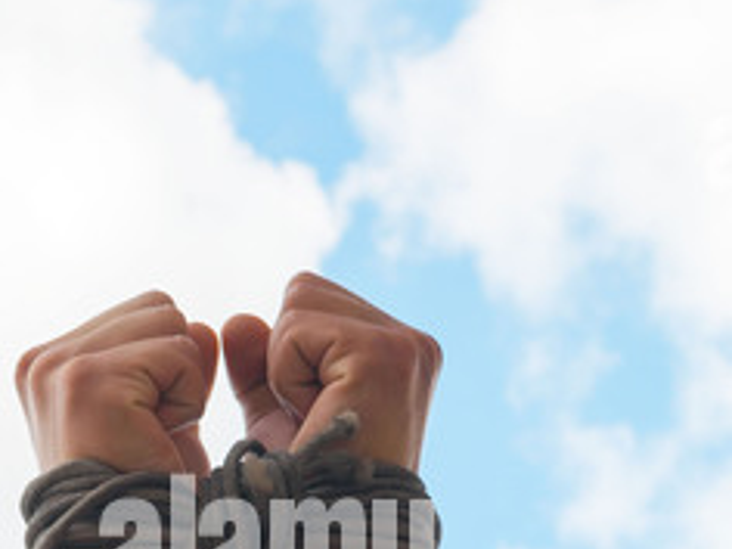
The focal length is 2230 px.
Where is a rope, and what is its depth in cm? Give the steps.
Pixel: (240, 482)
Endpoints: (26, 535), (435, 516)
Apparent span = √((435 − 26)² + (535 − 516)²) = 409 px
Real span ≈ 17.5 cm
Depth = focal length × real span ÷ apparent span = 2230 × 17.5 ÷ 409 = 95.4 cm
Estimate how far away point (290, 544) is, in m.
0.94
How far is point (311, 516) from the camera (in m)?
0.94
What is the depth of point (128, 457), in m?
0.97
